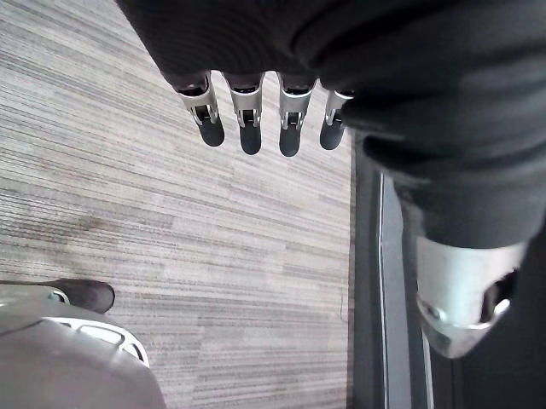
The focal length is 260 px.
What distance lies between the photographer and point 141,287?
52.8 centimetres

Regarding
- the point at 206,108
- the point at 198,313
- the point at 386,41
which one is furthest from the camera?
the point at 198,313

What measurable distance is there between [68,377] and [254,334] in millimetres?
525

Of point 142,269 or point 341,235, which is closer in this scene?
point 142,269

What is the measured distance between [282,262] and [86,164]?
0.502m

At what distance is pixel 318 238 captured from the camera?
81.2 cm

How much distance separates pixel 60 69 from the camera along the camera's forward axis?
52.5cm

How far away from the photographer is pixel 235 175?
0.697 meters

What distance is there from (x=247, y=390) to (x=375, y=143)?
68.9 centimetres

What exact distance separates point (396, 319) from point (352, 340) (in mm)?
154

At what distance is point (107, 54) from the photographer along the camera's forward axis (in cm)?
58.2

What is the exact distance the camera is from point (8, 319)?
0.598 ft

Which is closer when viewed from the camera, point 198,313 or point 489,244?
point 489,244

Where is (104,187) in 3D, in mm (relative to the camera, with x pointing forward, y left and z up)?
(527, 358, 49)

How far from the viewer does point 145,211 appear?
560 mm

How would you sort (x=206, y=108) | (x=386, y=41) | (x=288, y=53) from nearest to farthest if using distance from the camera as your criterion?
1. (x=386, y=41)
2. (x=288, y=53)
3. (x=206, y=108)

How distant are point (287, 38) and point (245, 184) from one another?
0.651 meters

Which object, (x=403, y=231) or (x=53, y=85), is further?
(x=403, y=231)

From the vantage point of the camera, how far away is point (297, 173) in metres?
0.818

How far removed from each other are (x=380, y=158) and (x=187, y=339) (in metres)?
0.606

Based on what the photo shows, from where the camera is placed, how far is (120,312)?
1.648ft

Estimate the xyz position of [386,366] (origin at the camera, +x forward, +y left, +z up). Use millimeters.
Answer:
(665, -270, -395)

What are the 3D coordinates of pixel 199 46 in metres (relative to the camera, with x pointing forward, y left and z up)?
(0.077, 0.024, 0.049)
